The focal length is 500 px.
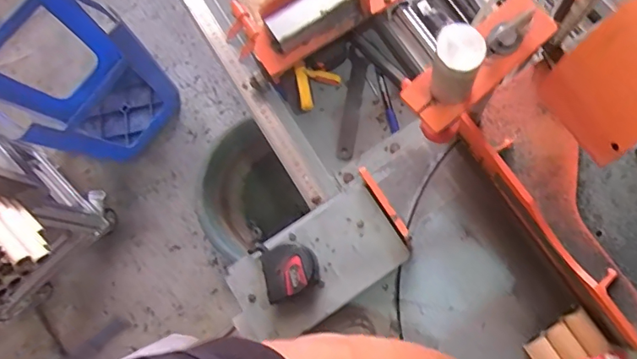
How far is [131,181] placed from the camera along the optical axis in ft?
4.681

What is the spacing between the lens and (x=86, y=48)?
61.32 inches

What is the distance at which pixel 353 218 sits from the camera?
0.620 m

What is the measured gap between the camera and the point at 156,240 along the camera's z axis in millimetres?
1369

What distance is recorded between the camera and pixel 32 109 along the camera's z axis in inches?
54.39

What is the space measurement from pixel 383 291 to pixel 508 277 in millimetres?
152

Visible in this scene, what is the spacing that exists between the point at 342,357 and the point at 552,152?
41.8cm

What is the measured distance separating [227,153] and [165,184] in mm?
213

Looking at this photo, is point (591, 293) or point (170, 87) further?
point (170, 87)

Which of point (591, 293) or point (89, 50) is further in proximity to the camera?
point (89, 50)

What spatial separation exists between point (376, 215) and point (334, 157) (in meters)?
0.197

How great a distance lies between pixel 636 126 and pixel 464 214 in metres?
0.378

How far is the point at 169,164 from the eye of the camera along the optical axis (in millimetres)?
1472

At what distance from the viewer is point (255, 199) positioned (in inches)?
53.74

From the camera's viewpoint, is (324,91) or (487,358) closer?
(487,358)

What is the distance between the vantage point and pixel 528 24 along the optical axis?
41.4cm

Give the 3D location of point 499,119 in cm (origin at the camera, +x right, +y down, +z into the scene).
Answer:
(24.0, -7.9, 63.1)

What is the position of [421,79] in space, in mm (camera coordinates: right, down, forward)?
(92, -88, 427)

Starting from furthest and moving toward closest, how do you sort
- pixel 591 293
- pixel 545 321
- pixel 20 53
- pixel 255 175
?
1. pixel 20 53
2. pixel 255 175
3. pixel 545 321
4. pixel 591 293

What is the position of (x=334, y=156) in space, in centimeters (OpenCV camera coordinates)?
(2.8, -3.7, 78.7)

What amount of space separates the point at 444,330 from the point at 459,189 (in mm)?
173

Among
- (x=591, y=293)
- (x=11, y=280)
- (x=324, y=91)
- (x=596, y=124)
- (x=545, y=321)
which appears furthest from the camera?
(x=11, y=280)

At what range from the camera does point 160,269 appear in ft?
4.657
